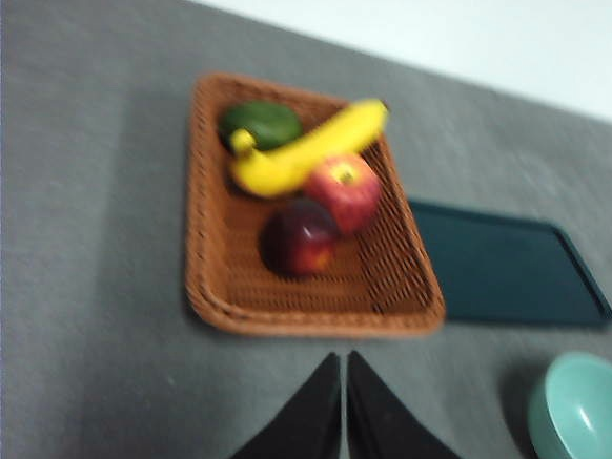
Q1. Lateral offset, tool tip to the wicker basket at (210, 309)? Give it in cm. No need to be exact.
A1. 8 cm left

Q2. Lateral offset, tool tip to the green fruit at (262, 123)? Give it in cm. No need to be exact.
A2. 8 cm left

Q3. Which direction along the image's vertical axis must the gripper shift to point at the green fruit at (262, 123)?
A3. up

Q4. How far ahead of the fingertips is the wicker basket at (210, 309), measured along the gripper's pointing direction? Give it in cm. No need to be exact.
A4. 16 cm

Q5. From the wrist camera view, how far is the red apple at (345, 192) from the fingertips? Give it in cm. No need to be exact.
A5. 29 cm

